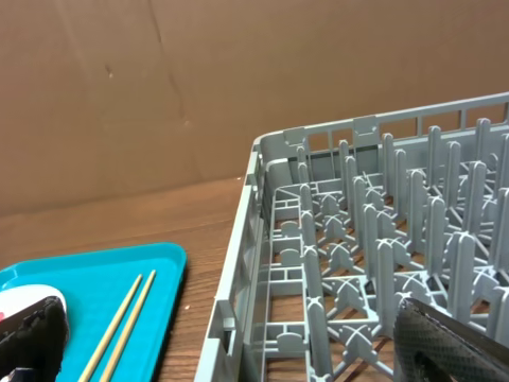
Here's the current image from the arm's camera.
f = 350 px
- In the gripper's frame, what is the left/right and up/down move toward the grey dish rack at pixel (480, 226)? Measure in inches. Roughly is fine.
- Right 10 inches / down 4 inches.
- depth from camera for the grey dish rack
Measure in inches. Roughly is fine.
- 13 inches.
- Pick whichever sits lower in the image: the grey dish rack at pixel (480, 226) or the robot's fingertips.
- The robot's fingertips.
